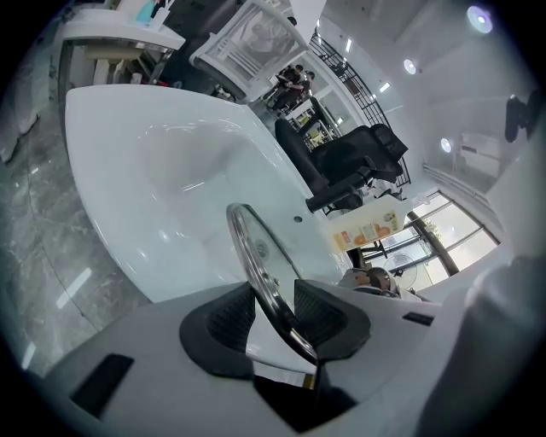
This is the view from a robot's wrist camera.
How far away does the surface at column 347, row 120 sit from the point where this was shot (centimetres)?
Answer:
About 360.8 cm.
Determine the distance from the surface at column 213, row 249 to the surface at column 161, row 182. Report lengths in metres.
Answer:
Around 0.143 m.
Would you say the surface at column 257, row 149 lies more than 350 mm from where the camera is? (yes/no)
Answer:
no
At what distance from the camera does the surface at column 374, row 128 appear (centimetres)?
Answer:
Looks like 71.2 cm.
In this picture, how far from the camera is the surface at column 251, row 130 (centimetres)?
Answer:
Looks like 27.8 cm.
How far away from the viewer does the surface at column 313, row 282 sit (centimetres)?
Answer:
It's 8.6 cm away.
